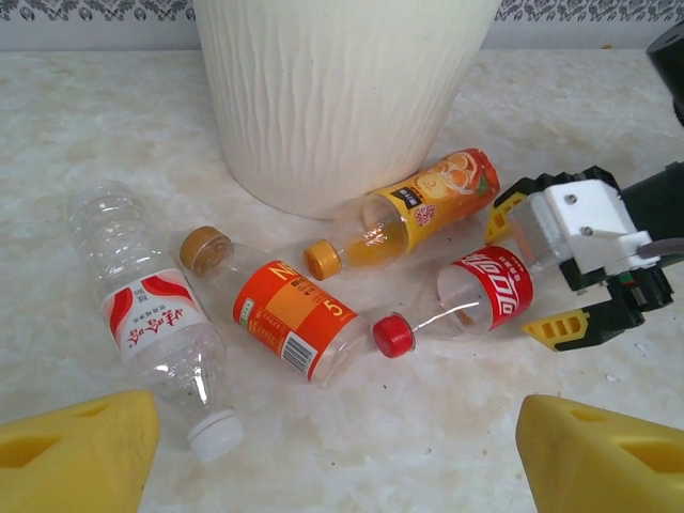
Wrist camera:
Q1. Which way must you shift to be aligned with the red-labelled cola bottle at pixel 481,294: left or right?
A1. right

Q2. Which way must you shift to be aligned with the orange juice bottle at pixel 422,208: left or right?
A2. right

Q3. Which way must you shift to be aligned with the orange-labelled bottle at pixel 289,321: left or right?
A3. left

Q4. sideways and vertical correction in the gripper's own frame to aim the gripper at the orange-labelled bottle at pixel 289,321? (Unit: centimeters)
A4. 3.3 left, 9.0 down

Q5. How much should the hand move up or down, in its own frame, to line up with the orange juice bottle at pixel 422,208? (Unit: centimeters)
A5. 4.7 down

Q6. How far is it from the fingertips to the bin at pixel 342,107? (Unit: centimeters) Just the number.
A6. 25.0

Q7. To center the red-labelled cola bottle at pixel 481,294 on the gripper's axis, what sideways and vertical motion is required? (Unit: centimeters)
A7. 10.7 right, 8.8 down

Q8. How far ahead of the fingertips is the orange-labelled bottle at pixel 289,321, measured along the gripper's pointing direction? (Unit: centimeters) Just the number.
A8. 16.8

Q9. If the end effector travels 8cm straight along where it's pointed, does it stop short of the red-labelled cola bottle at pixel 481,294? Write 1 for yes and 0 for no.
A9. 1

